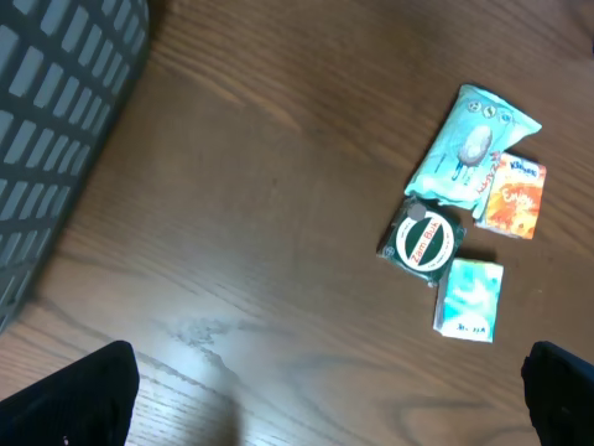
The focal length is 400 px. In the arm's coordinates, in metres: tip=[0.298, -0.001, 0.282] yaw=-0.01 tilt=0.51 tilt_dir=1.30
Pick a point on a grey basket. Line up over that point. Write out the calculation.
Grey basket: pixel (3, 148)
Where the gripper would land: (282, 269)
Error right in the image ≈ -0.158 m
Error up in the image ≈ 0.077 m
Image right, in the arm's axes = (cos(yaw), sin(yaw)) = (cos(-0.01), sin(-0.01)) = (1.000, -0.010)
Image up, in the arm's axes = (-sin(yaw), cos(yaw)) = (0.010, 1.000)
Move = error right * image right + error up * image up = -0.158 * (1.000, -0.010) + 0.077 * (0.010, 1.000) = (-0.157, 0.079) m
Target = tip + move = (0.298, -0.001) + (-0.157, 0.079) = (0.141, 0.078) m
Length of the move = sqrt((-0.157)^2 + 0.079^2) = 0.176 m
Already lined up (within 0.02 m)? 0.176 >= 0.02, so no
